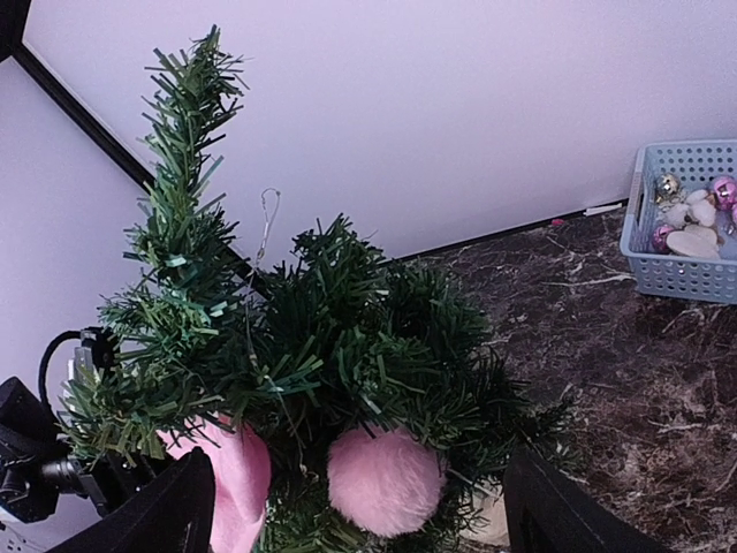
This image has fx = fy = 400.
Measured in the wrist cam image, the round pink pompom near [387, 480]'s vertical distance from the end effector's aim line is 4.8 cm down.
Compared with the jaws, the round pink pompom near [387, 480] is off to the right.
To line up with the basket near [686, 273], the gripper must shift right.
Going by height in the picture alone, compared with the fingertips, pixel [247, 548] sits lower.
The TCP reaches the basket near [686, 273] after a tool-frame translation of 35.2 cm right, 4.8 cm down and 23.1 cm forward.
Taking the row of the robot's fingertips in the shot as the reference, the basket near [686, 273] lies above it.
